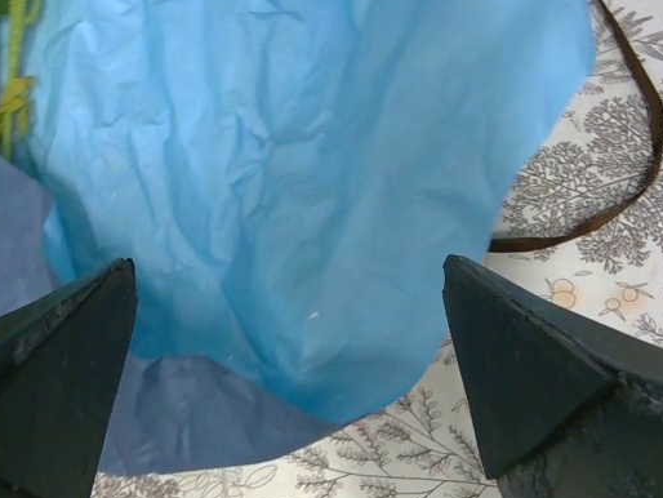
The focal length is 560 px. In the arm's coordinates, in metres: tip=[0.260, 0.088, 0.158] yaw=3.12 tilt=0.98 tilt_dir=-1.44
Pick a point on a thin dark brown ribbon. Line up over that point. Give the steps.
Thin dark brown ribbon: at (508, 244)
Where the gripper would land: (343, 263)
Gap right in the image ≈ 0.077 m
Gap up in the image ≈ 0.009 m
Image right, in the arm's axes = (cos(yaw), sin(yaw)) = (cos(3.12), sin(3.12)) = (-1.000, 0.022)
Image up, in the arm's axes = (-sin(yaw), cos(yaw)) = (-0.022, -1.000)
Move = gap right × image right + gap up × image up = 0.077 × (-1.000, 0.022) + 0.009 × (-0.022, -1.000) = (-0.077, -0.007) m
New position = tip + move = (0.260, 0.088) + (-0.077, -0.007) = (0.183, 0.081) m
Length of the move = √((-0.077)² + (-0.007)²) = 0.077 m
Lined up before the move (within 0.02 m)? 0.077 ≥ 0.02, so no
